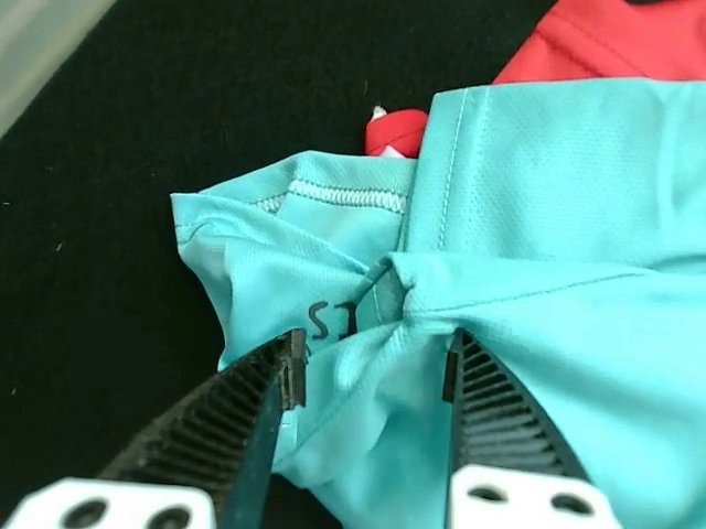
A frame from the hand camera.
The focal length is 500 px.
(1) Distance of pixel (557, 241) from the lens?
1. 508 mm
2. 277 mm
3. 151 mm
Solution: 3. 151 mm
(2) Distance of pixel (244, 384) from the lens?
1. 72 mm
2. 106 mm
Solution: 2. 106 mm
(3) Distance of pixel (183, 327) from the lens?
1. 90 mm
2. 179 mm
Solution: 2. 179 mm
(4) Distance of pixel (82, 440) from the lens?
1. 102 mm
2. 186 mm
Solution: 2. 186 mm
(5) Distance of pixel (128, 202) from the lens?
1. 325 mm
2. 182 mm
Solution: 2. 182 mm
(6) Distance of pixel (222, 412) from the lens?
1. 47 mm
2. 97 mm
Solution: 2. 97 mm
